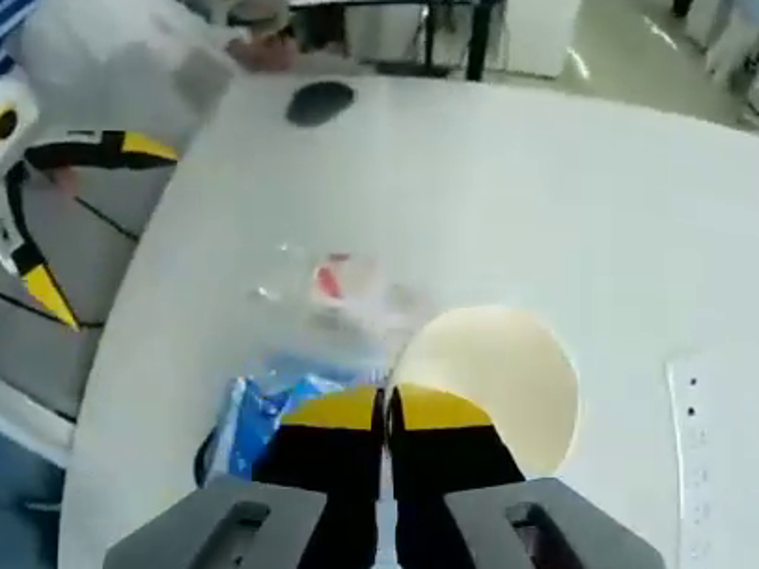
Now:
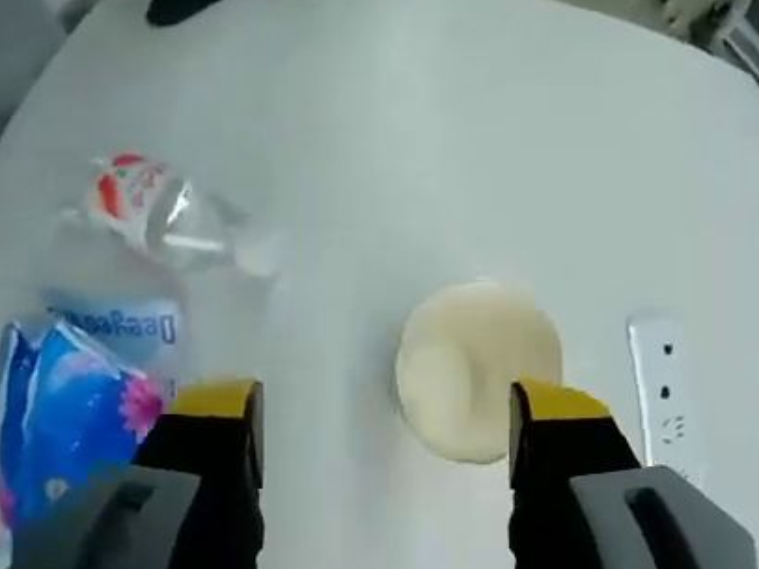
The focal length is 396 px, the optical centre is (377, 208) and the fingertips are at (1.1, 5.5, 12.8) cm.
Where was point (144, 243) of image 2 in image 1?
[358, 315]
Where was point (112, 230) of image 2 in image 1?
[331, 307]
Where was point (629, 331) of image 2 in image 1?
[668, 369]
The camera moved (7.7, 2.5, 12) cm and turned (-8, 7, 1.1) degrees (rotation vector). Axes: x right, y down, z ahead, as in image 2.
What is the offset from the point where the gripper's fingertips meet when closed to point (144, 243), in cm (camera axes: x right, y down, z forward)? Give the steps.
Same point in image 1: (358, 315)
Lens distortion: too large to triangulate
Estimated depth ≈ 18.4 cm
Right of the camera ≈ -12.4 cm
Down from the camera ≈ 1.9 cm
Offset = (right, down, depth) - fingertips = (-12.4, 1.9, 18.4) - (1.1, 5.5, 12.8) = (-13.5, -3.6, 5.6) cm
If I closed now, would that point be between the fingertips? no
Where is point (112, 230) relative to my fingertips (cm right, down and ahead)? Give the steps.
Same point in image 1: (331, 307)
Lens distortion: too large to triangulate
Estimated depth ≈ 18.5 cm
Right of the camera ≈ -14.8 cm
Down from the camera ≈ 1.2 cm
Offset = (right, down, depth) - fingertips = (-14.8, 1.2, 18.5) - (1.1, 5.5, 12.8) = (-15.9, -4.3, 5.7) cm
If I closed now, would that point be between the fingertips? no
